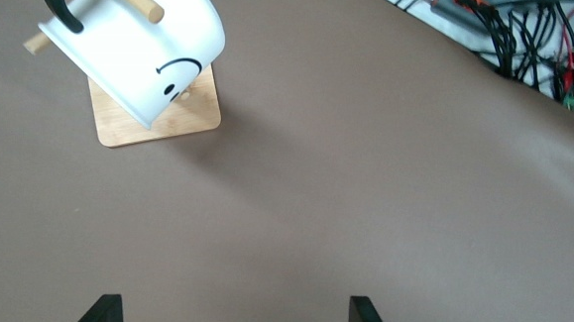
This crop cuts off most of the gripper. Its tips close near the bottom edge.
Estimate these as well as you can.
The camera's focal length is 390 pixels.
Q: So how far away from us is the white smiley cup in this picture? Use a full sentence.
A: The image puts the white smiley cup at a depth of 23.2 cm.
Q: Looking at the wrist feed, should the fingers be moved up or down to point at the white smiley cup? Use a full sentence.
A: To face the white smiley cup head-on, the arm should shift in its camera frame up.
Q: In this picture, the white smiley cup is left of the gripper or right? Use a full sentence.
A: Relative to the gripper, the white smiley cup is on the left.
